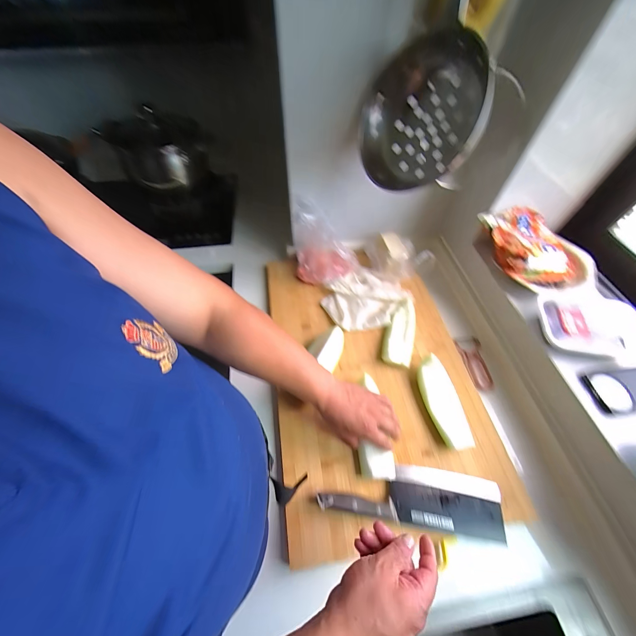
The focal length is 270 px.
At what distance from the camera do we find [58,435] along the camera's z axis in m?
0.14

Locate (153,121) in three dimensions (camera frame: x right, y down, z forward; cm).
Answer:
(-42.3, -50.6, 70.1)

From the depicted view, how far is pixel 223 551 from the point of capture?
22.6 cm

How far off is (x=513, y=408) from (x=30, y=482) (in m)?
0.86

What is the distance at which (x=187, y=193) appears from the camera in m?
0.82

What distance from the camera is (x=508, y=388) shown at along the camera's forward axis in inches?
27.55

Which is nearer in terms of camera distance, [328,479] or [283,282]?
[328,479]

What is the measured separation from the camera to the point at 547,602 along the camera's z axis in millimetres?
397

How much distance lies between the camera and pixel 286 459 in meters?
0.46

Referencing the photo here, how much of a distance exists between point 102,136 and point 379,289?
82.4 cm

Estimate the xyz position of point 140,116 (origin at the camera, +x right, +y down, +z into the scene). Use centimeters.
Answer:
(-45.9, -52.1, 70.4)

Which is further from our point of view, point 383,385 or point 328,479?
point 383,385

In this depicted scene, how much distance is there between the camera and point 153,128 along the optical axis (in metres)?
0.71

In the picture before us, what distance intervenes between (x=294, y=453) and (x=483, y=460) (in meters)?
0.34

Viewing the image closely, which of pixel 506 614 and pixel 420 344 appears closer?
pixel 506 614

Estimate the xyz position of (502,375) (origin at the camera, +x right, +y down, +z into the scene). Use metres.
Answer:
(0.478, 0.149, 0.705)

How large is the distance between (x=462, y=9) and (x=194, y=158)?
0.66 meters

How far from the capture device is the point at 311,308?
2.192 feet

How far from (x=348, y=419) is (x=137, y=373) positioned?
0.31 metres

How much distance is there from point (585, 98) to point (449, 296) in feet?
1.35

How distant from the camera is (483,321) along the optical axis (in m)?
0.70
